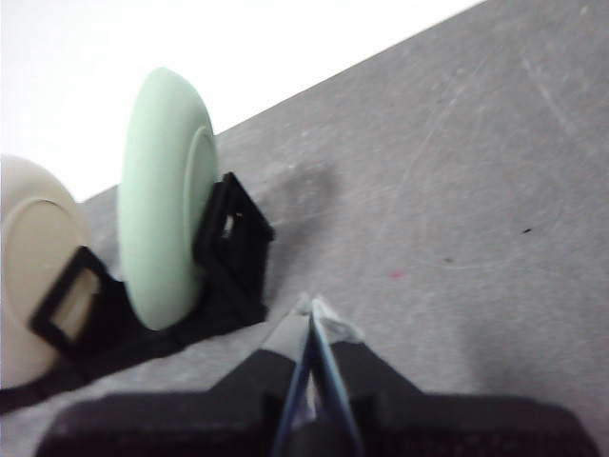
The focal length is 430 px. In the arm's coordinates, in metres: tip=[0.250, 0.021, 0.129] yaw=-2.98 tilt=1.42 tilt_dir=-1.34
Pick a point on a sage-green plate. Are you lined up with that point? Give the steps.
Sage-green plate: at (169, 167)
Going straight down, the gripper lands: below the image
Error right in the image ≈ -0.077 m
Error up in the image ≈ 0.129 m
Image right, in the arm's axes = (cos(yaw), sin(yaw)) = (cos(-2.98), sin(-2.98)) = (-0.987, -0.161)
Image up, in the arm's axes = (-sin(yaw), cos(yaw)) = (0.161, -0.987)
Move = error right × image right + error up × image up = -0.077 × (-0.987, -0.161) + 0.129 × (0.161, -0.987) = (0.097, -0.115) m
New position = tip + move = (0.250, 0.021) + (0.097, -0.115) = (0.347, -0.094) m
Distance to move = √(0.097² + (-0.115)²) = 0.150 m
Lined up (within 0.02 m)? 0.150 ≥ 0.02, so no
